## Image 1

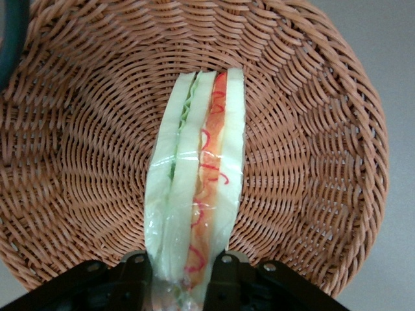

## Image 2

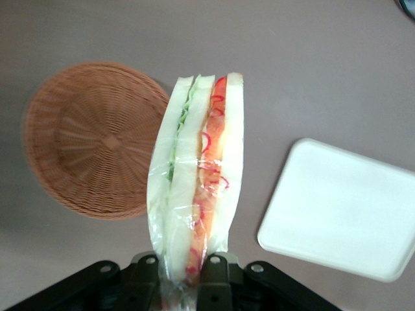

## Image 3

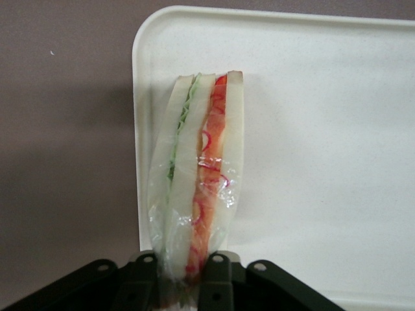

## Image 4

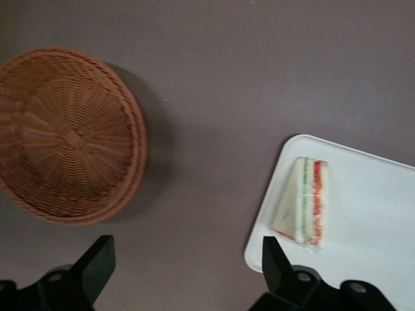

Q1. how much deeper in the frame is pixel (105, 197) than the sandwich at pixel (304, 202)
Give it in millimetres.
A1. approximately 71mm

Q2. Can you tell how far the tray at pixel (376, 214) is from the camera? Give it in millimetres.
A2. approximately 435mm

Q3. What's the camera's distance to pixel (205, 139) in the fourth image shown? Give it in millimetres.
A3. approximately 440mm

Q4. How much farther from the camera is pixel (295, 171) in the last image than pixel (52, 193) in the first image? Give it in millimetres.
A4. 210mm

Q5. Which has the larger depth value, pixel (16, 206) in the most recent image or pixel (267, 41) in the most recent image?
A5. pixel (16, 206) in the most recent image

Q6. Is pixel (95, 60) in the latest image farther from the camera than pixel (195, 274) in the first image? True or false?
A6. true

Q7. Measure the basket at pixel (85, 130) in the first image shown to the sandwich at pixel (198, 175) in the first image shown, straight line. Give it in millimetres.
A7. approximately 133mm

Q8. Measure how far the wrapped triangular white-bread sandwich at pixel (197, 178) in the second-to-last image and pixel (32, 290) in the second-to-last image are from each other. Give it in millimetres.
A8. approximately 269mm

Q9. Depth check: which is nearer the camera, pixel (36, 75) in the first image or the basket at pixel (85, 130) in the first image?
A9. pixel (36, 75) in the first image

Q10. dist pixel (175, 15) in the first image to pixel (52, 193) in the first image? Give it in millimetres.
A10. approximately 179mm

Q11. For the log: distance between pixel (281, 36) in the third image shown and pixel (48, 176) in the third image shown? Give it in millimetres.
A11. approximately 230mm

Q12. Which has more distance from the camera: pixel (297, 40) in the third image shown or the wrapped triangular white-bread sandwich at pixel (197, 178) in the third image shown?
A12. pixel (297, 40) in the third image shown

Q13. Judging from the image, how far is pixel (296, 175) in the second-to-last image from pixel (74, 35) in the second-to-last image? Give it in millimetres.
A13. approximately 210mm

